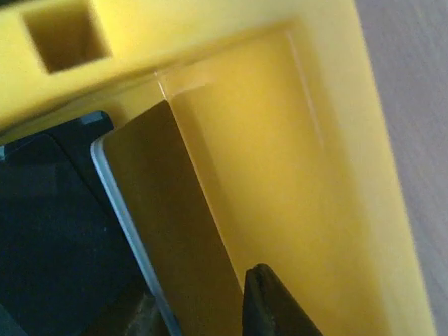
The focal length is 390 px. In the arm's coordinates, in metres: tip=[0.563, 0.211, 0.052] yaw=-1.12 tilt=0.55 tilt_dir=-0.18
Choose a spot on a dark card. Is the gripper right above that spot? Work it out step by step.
Dark card: pixel (155, 207)
Where the gripper would land: (203, 269)
Gap right in the image ~ -0.012 m
Gap up in the image ~ 0.018 m
Image right, in the arm's axes = (cos(yaw), sin(yaw)) = (cos(-1.12), sin(-1.12)) = (0.436, -0.900)
Image up, in the arm's axes = (-sin(yaw), cos(yaw)) = (0.900, 0.436)
Move = gap right * image right + gap up * image up = -0.012 * (0.436, -0.900) + 0.018 * (0.900, 0.436) = (0.011, 0.019) m
New position = tip + move = (0.563, 0.211) + (0.011, 0.019) = (0.574, 0.230) m
Distance to move = sqrt(0.011**2 + 0.019**2) = 0.022 m
Lined up (within 0.02 m)? 0.022 >= 0.02, so no
